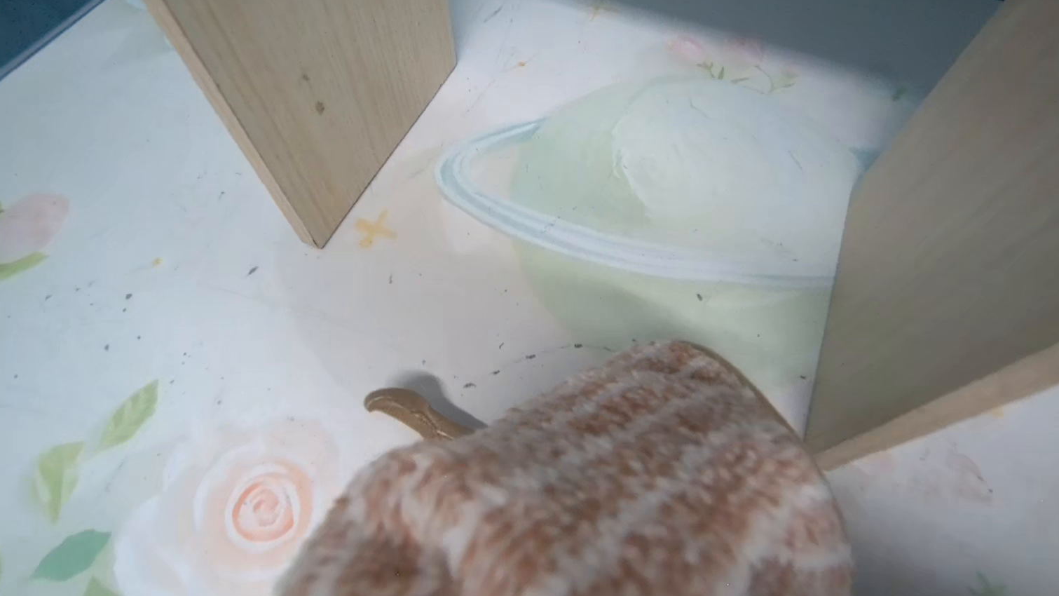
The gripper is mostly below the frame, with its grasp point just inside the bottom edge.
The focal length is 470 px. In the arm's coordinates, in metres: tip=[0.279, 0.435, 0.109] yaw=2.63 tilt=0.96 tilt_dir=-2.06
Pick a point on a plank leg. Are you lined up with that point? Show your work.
Plank leg: pixel (303, 38)
Where the gripper would land, going straight down: (522, 593)
Error right in the picture: about -0.086 m
Error up in the picture: about 0.187 m
Picture right, in the arm's axes = (cos(yaw), sin(yaw)) = (cos(2.63), sin(2.63)) = (-0.872, 0.490)
Picture up, in the arm's axes = (-sin(yaw), cos(yaw)) = (-0.490, -0.872)
Move = error right * picture right + error up * picture up = -0.086 * (-0.872, 0.490) + 0.187 * (-0.490, -0.872) = (-0.017, -0.205) m
Goal = tip + move = (0.279, 0.435) + (-0.017, -0.205) = (0.262, 0.230) m
Distance to move = sqrt((-0.017)^2 + (-0.205)^2) = 0.206 m
Lined up (within 0.02 m)? 0.206 >= 0.02, so no
